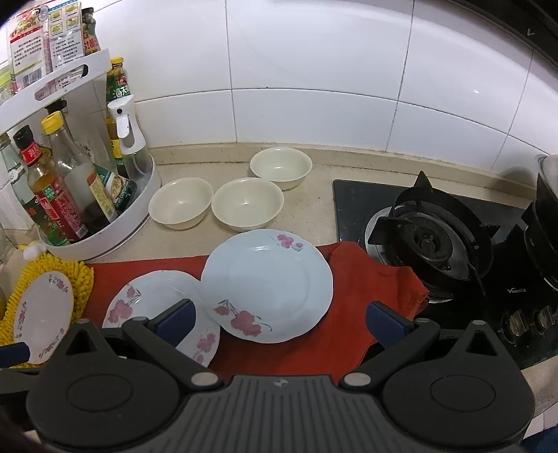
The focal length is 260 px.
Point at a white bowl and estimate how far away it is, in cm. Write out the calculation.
Position in the image: (247, 203)
Edge pixels: (212, 211), (283, 196)
Size in the image = √((283 − 212)² + (211 − 196)²) = 73 px
Physical size ≈ 11.8 cm
Depth = focal length × physical size / size in the image = 260 × 11.8 / 73 = 42.0 cm
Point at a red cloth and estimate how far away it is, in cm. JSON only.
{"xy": [338, 343], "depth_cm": 29.7}
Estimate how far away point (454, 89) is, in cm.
38.0
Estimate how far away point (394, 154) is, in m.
0.526
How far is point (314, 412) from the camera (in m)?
0.045
